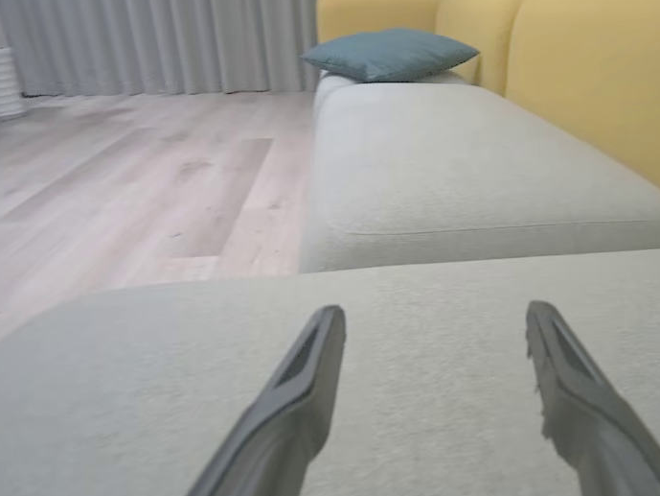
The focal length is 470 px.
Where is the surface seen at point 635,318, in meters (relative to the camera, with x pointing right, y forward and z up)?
(0.222, 0.303, -0.050)

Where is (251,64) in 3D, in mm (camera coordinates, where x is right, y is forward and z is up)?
(-536, 3612, 1306)

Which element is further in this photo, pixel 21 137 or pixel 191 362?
pixel 21 137

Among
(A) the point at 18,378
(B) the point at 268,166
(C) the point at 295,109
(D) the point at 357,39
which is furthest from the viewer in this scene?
(C) the point at 295,109

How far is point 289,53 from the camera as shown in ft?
11.696

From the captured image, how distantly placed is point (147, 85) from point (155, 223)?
8.298 ft

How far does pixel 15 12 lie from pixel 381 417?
13.718 ft

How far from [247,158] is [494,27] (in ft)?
3.641

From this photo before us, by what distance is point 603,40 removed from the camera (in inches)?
35.03

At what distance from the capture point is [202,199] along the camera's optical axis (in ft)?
5.556

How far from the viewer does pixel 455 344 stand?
0.998 ft

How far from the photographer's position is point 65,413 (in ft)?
0.997

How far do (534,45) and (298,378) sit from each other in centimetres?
142.6

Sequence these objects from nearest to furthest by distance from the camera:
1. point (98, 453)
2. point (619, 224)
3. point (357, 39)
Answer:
point (98, 453) → point (619, 224) → point (357, 39)

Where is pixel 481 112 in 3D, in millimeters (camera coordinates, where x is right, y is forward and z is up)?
(345, 1046, 312)

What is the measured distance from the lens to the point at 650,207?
58.9cm

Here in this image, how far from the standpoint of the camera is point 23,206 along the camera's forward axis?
1720mm

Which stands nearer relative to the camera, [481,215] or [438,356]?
[438,356]

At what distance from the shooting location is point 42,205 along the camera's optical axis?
5.671 ft

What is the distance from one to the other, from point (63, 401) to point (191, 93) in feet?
11.957

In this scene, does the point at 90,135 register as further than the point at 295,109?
No

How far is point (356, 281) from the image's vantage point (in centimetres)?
41.5

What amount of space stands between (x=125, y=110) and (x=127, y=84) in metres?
0.668
